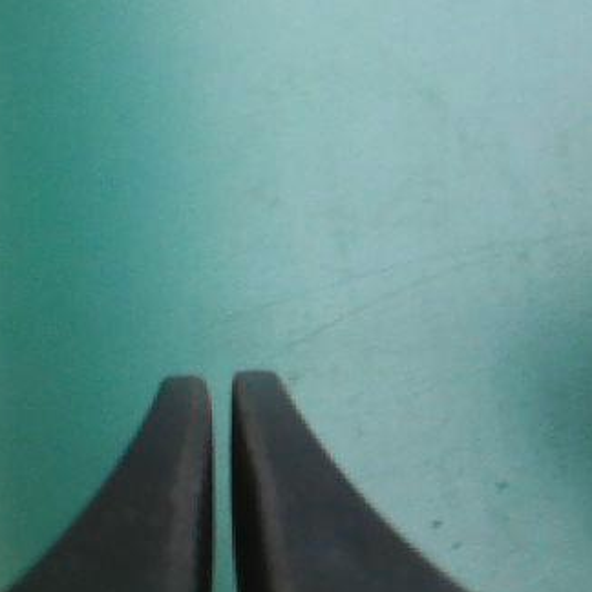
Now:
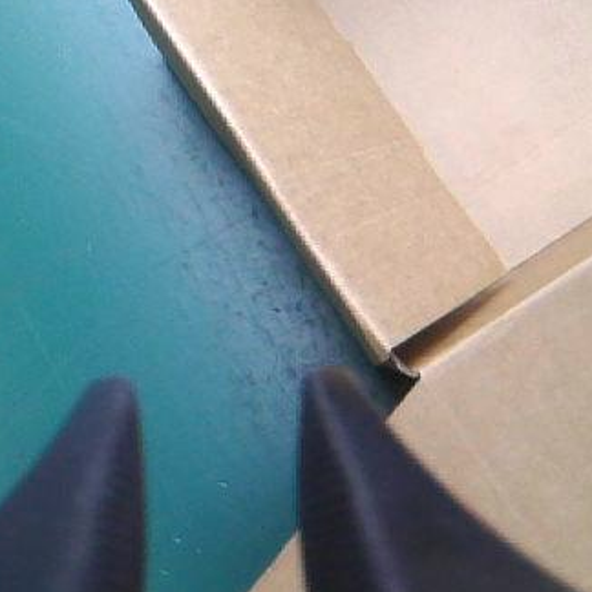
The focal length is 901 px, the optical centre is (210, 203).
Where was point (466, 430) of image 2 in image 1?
out of view
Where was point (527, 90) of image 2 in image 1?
out of view
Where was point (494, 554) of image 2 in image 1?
on the gripper
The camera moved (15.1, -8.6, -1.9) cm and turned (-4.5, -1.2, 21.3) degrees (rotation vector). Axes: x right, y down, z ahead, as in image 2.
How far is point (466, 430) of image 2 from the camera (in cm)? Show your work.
Match in image 1: out of view, so can't triangulate
Estimated depth ≈ 28.0 cm
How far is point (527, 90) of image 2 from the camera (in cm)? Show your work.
Match in image 1: out of view, so can't triangulate
Estimated depth ≈ 39.9 cm
